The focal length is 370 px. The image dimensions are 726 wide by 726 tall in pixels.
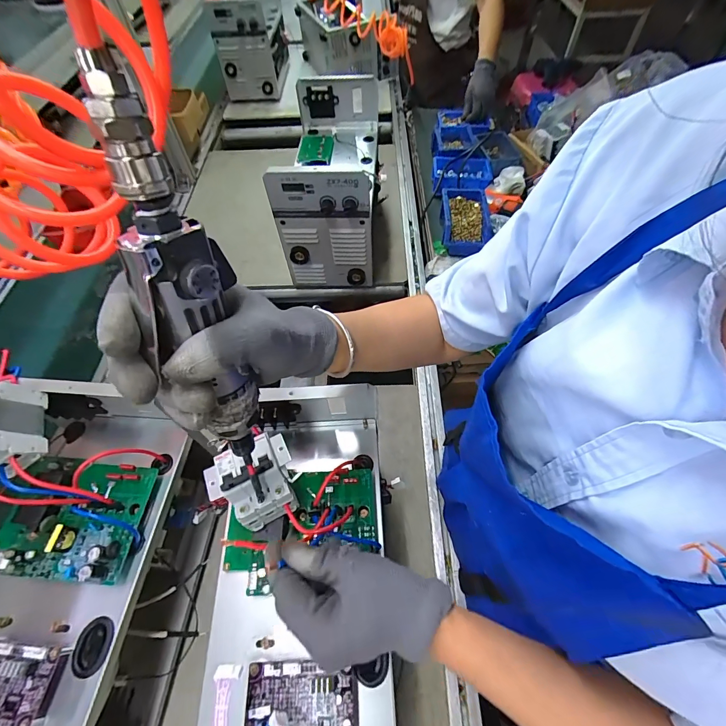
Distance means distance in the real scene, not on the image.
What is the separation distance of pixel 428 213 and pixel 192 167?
0.72 metres

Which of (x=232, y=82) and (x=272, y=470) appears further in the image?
(x=232, y=82)

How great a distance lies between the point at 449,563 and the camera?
555mm

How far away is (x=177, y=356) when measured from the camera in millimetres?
190

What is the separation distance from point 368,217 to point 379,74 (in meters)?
1.13

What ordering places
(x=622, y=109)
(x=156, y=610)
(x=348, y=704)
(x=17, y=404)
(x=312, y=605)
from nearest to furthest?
(x=622, y=109)
(x=312, y=605)
(x=348, y=704)
(x=17, y=404)
(x=156, y=610)

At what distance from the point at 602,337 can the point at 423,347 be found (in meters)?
0.19

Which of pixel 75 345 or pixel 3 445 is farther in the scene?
pixel 75 345

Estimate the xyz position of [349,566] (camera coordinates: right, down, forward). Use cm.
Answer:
(-1.0, 14.9, 26.8)

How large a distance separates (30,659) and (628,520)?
506mm

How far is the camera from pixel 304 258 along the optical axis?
758 millimetres

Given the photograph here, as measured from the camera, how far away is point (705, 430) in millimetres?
159

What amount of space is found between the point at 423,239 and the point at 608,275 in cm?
73.8

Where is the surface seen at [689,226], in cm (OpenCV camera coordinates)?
(14.9, -6.3, 16.8)

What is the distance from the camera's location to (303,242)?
0.73m

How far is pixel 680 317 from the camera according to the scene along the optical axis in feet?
0.57

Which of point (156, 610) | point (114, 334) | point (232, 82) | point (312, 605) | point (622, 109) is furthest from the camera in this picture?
point (232, 82)

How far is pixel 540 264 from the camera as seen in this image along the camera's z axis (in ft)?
0.87

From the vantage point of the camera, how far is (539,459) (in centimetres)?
28.6

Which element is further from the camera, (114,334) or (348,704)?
(348,704)

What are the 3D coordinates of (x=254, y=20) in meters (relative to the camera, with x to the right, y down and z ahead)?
(-0.364, -1.142, 1.226)

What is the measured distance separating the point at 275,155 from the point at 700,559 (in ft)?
4.48

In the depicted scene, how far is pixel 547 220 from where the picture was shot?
0.836 ft
